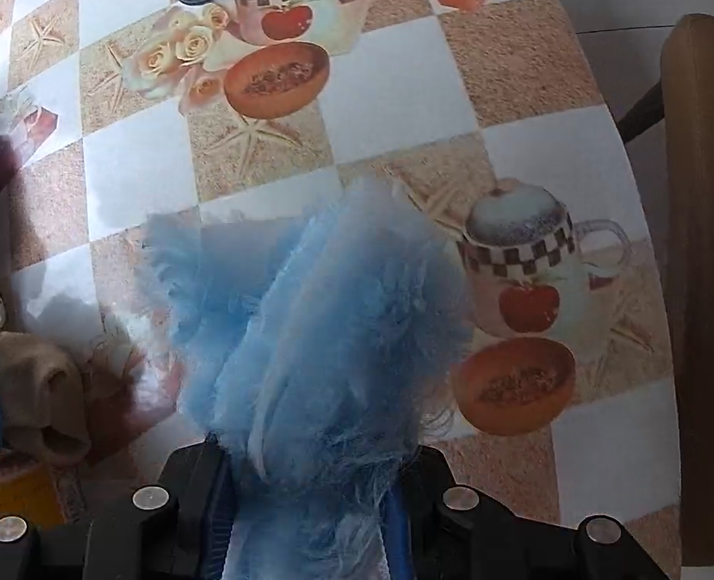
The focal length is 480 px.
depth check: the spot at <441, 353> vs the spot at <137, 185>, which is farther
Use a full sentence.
Between the spot at <441, 353> and the spot at <137, 185>, the object deeper in the scene is the spot at <137, 185>.
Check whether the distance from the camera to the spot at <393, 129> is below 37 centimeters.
yes
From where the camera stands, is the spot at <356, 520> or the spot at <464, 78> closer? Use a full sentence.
In this photo, of the spot at <356, 520> and the spot at <464, 78>, the one closer to the camera is the spot at <356, 520>.
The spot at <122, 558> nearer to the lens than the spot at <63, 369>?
yes
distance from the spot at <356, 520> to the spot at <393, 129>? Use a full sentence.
The actual distance between the spot at <356, 520> and the spot at <393, 129> is close to 16.3 centimeters.
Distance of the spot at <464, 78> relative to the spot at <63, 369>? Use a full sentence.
Between the spot at <63, 369> and the spot at <464, 78>, the distance is 22.8 centimeters.
